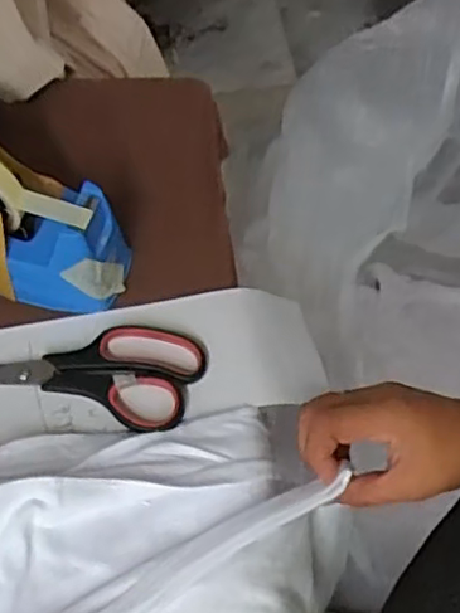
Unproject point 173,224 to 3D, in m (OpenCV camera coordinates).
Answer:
(-0.038, -0.053, 0.507)

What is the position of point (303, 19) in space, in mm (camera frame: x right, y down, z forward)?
(142, -557, 1569)

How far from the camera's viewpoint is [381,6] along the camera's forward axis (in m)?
1.525

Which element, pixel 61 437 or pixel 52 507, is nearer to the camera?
pixel 52 507

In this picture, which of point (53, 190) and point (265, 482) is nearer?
point (265, 482)

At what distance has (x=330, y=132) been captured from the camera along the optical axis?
65.3 cm

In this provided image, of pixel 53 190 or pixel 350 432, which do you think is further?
pixel 53 190

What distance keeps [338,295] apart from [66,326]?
25.8cm

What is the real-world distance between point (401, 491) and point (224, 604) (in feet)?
0.391

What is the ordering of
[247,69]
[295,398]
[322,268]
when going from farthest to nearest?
[247,69] → [322,268] → [295,398]

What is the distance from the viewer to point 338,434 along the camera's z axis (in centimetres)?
40.0

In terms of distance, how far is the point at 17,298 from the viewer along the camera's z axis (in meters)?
0.469

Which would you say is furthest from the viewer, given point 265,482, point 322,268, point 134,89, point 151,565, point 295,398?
point 322,268

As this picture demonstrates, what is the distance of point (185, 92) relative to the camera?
552mm

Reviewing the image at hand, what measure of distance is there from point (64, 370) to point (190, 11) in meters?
1.269

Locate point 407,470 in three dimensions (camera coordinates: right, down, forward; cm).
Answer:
(9.9, 9.1, 41.0)

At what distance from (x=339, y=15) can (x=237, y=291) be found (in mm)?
1229

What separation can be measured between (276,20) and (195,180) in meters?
1.152

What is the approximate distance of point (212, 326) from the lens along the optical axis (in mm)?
474

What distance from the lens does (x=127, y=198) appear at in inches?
20.15

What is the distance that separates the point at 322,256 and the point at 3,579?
15.36 inches

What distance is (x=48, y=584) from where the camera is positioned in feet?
1.214

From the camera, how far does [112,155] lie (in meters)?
0.524
